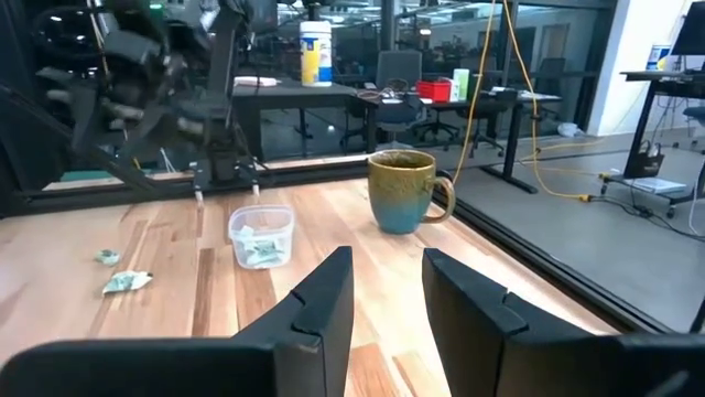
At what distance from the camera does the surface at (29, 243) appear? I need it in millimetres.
515 millimeters
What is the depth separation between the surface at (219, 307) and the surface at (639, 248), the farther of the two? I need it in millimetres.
1782 millimeters
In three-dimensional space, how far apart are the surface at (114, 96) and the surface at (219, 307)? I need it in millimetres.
274 millimeters
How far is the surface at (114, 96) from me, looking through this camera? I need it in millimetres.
414 millimeters
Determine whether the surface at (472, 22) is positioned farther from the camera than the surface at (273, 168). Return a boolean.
true
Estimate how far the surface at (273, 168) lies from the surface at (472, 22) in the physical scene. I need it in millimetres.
3769 millimeters
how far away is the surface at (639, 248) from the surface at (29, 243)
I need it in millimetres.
2766 millimeters
